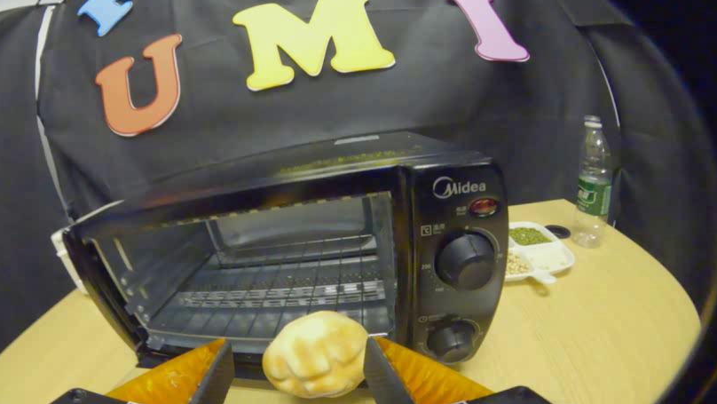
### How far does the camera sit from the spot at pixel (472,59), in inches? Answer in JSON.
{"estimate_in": 22.5}

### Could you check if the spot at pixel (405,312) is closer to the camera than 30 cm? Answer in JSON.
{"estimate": true}

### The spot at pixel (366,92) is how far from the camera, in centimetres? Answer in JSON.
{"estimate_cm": 61.4}

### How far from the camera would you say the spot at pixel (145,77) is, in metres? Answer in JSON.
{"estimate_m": 0.561}

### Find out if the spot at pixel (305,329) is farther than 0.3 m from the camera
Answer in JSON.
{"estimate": false}

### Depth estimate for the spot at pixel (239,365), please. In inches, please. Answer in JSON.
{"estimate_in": 7.9}

